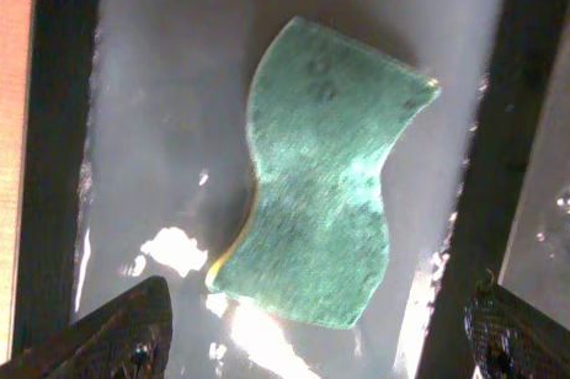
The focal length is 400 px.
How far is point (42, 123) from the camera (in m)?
0.13
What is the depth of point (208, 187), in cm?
17.7
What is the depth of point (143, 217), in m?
0.17
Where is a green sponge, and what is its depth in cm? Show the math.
Location: (337, 97)
Edges: (278, 312), (359, 44)
Size in the image = √((359 - 278)² + (312 - 44)²) = 280 px
Actual size ≈ 11.4 cm
Depth = focal length × actual size / size in the image = 400 × 11.4 / 280 = 16.3 cm
